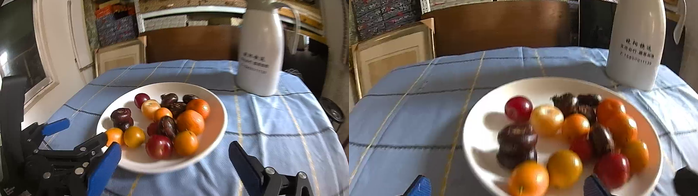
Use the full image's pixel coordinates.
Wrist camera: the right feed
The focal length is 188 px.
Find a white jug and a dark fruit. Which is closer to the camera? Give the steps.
White jug: at (636, 28), depth ≈ 28.6 cm
Dark fruit: at (517, 145), depth ≈ 18.2 cm
Comparison: 18.2 < 28.6
Closer: dark fruit
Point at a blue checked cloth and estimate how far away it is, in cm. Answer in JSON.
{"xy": [393, 119], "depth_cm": 30.4}
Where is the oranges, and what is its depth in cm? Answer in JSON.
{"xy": [621, 122], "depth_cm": 19.5}
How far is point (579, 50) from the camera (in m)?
0.548
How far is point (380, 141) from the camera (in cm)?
26.0
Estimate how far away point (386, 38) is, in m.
0.922
